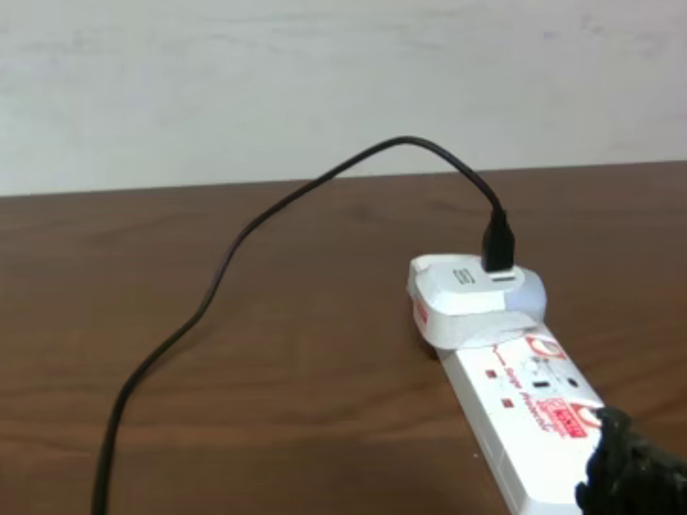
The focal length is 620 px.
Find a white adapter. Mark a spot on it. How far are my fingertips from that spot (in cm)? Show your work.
Where the fingertips would meet: pixel (264, 499), depth: about 9.5 cm
White adapter: pixel (525, 393), depth: about 31.1 cm
Ahead = object depth - fingertip depth = 31.1 - 9.5 = 21.6 cm
Right of the fingertips: about 13.3 cm
Down from the fingertips: about 2.6 cm
Straight-line distance = sqrt(ahead^2 + right^2 + down^2) = sqrt(21.6^2 + 13.3^2 + 2.6^2) = 25.5 cm
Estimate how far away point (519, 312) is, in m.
0.34
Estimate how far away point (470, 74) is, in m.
0.58
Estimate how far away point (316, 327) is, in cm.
40.8
